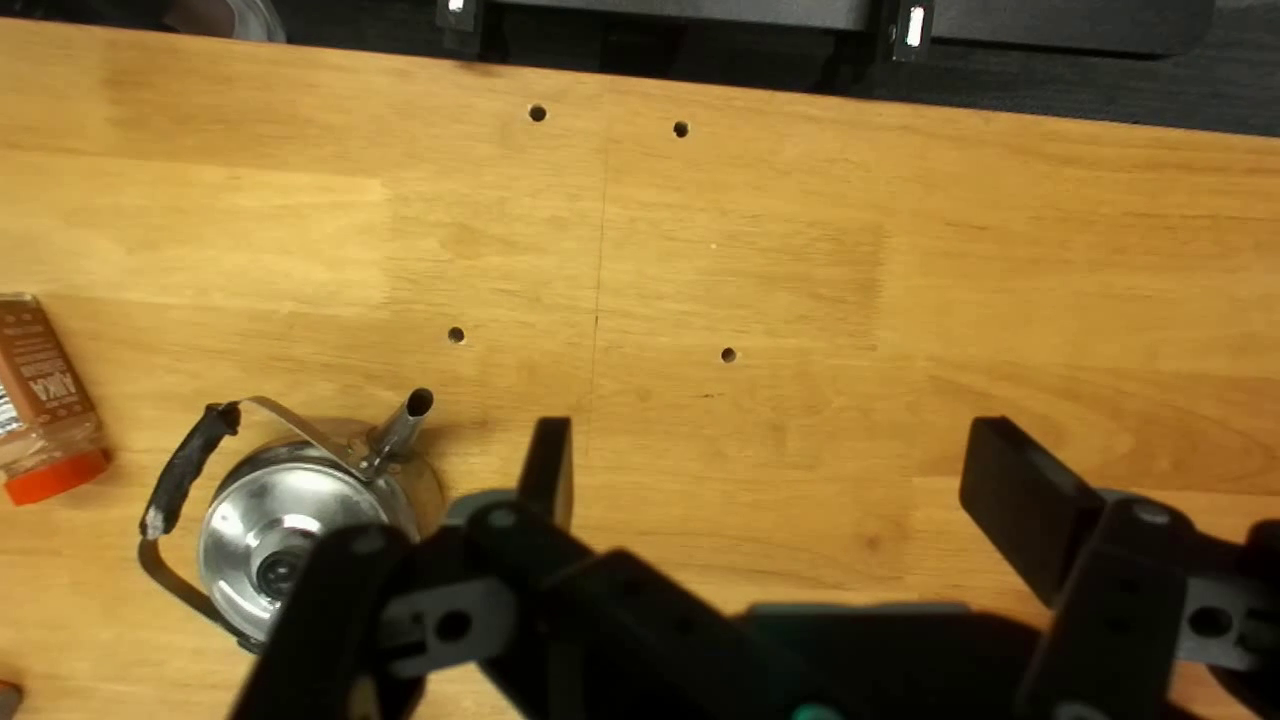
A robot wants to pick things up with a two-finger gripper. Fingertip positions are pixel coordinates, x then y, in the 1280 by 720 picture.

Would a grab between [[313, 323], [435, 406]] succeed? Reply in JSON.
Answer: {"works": false, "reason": "slips"}

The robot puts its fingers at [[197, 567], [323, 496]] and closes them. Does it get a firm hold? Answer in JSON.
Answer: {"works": false, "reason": "finger_hits_object"}

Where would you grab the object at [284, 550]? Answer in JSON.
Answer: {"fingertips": [[202, 450], [337, 573]]}

